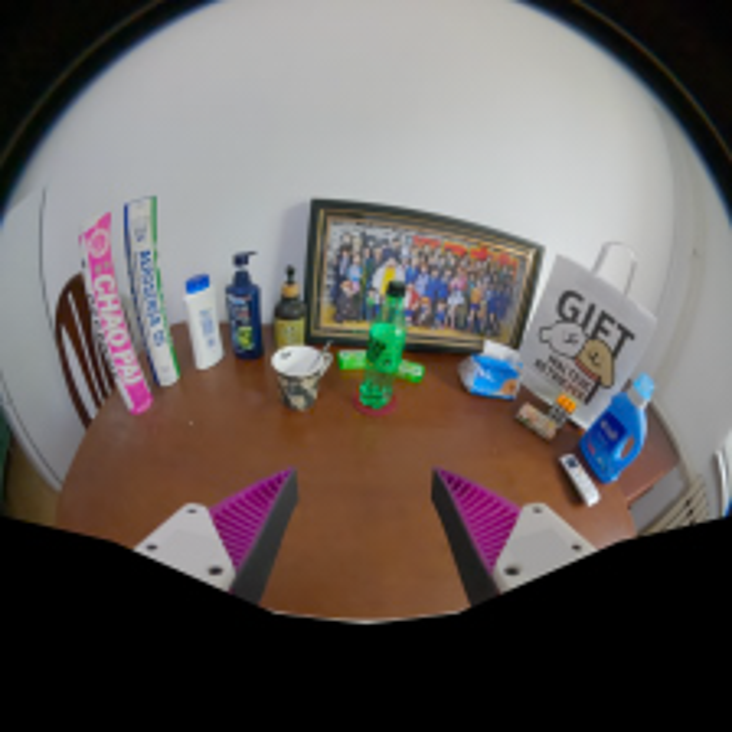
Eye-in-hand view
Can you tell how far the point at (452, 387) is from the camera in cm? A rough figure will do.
65 centimetres.
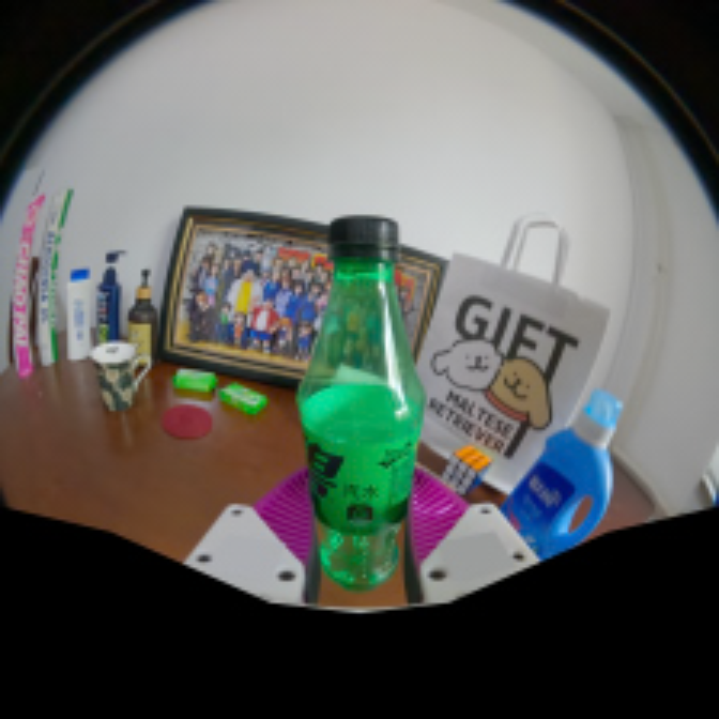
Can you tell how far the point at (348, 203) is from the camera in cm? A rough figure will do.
58 centimetres.
